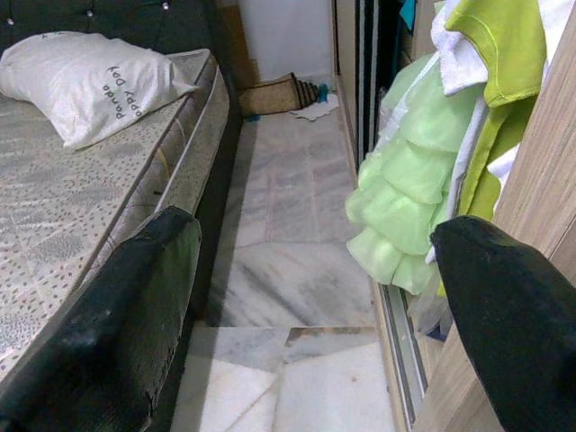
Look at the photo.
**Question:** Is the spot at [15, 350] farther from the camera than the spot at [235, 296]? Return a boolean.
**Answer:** false

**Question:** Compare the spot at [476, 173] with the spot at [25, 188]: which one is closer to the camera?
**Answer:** spot at [476, 173]

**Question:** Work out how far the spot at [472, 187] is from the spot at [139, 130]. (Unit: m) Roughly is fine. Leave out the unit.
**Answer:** 0.77

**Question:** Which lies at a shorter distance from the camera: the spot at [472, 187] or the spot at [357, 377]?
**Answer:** spot at [472, 187]

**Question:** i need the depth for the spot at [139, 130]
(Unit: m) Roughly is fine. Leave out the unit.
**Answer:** 0.91

